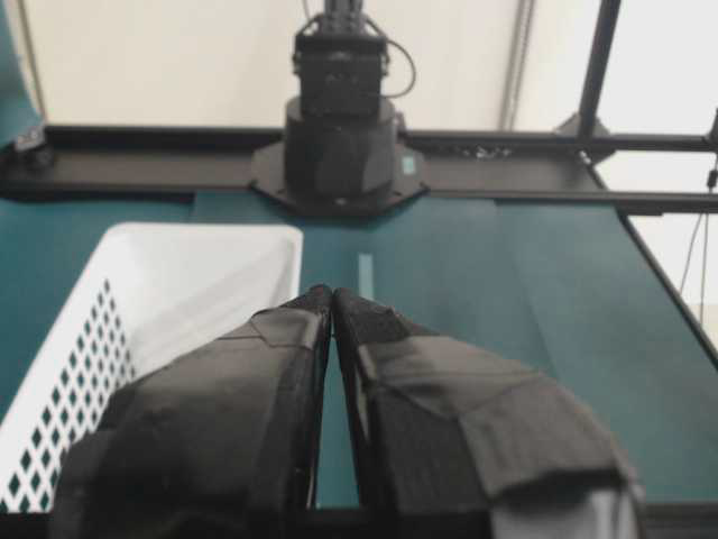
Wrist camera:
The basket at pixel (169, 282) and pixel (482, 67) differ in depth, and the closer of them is the basket at pixel (169, 282).
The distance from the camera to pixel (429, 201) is 81.8 cm.
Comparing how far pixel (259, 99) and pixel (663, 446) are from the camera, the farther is pixel (259, 99).
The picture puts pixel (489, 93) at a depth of 150.1 cm.
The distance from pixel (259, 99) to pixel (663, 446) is 119.0 cm.
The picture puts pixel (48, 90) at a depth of 151.9 cm.
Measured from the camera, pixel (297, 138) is 77.9 cm away.
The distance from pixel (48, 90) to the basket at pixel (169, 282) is 118.0 cm.
